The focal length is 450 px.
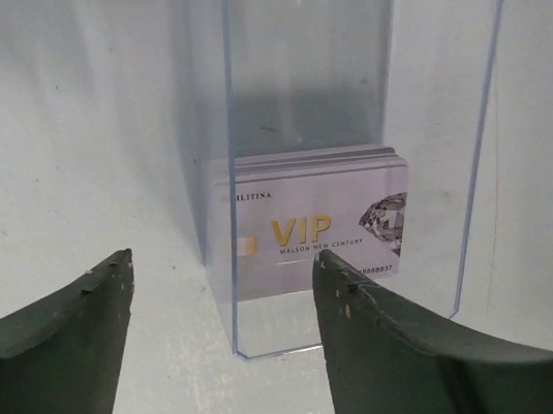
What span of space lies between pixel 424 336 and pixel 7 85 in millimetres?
169

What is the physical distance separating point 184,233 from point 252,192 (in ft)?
0.14

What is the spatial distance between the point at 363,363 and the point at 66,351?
0.205 ft

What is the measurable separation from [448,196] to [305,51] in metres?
0.11

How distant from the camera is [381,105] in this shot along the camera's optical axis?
21.8cm

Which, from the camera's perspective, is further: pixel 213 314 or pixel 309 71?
pixel 213 314

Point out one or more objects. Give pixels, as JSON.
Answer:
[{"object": "clear plastic case", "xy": [365, 82]}]

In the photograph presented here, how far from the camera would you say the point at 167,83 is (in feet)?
0.60

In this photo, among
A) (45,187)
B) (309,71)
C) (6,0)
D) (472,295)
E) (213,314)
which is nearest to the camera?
(6,0)

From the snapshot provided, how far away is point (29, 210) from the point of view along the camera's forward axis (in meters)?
0.18

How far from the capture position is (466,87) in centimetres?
22.9

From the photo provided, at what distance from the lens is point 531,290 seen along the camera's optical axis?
294 millimetres

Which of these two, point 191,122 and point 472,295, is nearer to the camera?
point 191,122

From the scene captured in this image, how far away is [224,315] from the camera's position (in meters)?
0.23

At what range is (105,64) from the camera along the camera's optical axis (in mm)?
171

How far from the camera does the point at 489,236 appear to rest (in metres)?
0.27

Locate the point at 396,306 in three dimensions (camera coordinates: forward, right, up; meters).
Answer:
(0.101, 0.026, -0.022)

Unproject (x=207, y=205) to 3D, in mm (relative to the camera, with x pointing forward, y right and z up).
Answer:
(205, -33, 0)
